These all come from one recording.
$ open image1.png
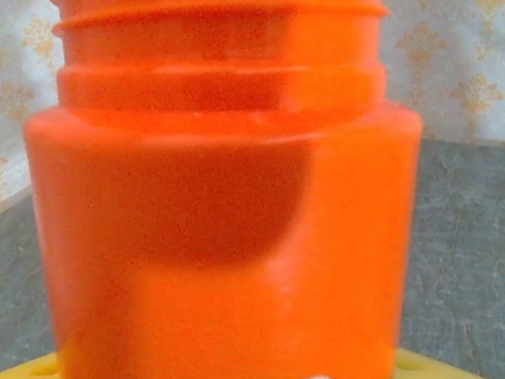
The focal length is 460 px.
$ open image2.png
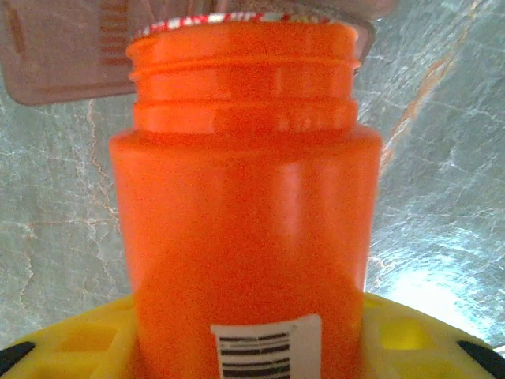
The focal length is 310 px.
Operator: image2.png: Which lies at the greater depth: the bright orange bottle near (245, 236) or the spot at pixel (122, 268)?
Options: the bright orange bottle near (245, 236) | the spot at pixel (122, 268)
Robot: the spot at pixel (122, 268)
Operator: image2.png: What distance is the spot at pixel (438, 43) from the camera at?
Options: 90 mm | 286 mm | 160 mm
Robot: 90 mm
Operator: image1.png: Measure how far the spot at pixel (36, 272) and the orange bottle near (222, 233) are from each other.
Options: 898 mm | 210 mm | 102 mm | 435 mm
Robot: 435 mm
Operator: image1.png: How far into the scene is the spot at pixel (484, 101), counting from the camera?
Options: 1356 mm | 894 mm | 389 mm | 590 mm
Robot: 590 mm
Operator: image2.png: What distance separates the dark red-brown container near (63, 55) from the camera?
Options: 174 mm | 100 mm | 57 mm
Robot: 100 mm
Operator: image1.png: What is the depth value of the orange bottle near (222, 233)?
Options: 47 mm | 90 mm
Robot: 47 mm
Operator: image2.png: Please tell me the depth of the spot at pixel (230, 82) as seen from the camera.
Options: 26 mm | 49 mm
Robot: 49 mm
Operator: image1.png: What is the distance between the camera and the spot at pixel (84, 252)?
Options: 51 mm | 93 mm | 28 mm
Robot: 51 mm
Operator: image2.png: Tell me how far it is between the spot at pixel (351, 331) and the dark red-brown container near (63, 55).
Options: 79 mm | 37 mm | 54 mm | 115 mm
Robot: 115 mm
